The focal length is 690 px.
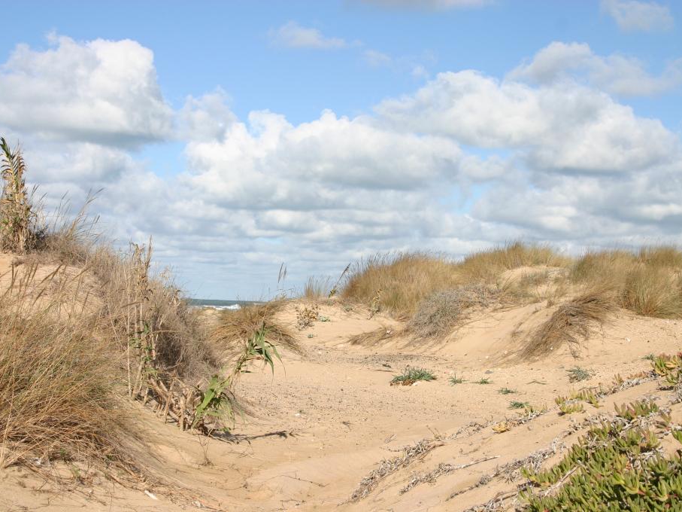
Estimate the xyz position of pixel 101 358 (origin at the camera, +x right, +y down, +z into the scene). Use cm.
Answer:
(-179, 77, 514)

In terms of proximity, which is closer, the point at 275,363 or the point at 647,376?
the point at 647,376

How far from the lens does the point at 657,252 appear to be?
1763 cm

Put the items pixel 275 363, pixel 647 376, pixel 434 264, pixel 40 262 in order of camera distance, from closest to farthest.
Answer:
pixel 647 376, pixel 40 262, pixel 275 363, pixel 434 264

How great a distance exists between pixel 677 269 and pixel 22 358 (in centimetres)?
1586

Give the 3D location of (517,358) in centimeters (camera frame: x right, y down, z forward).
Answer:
(320, 185, 1263)

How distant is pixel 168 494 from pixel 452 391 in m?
6.45

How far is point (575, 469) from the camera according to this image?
3.57 meters

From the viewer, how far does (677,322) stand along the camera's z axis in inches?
502

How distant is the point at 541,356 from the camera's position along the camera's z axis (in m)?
12.3

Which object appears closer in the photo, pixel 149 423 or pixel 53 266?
pixel 149 423

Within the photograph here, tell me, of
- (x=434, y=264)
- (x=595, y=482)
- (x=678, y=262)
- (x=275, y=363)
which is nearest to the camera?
(x=595, y=482)

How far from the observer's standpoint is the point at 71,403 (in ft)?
15.1

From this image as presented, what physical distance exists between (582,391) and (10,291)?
4.29m

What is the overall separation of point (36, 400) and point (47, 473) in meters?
0.48

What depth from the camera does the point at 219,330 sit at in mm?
11923

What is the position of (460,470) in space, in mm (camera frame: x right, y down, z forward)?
(792, 1419, 4610)

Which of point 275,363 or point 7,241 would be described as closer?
point 7,241

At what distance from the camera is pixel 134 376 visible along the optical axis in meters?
6.67

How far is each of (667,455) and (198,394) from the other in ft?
14.5

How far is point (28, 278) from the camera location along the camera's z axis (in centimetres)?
516

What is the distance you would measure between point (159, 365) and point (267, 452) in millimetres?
1655

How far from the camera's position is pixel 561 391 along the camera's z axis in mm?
9896
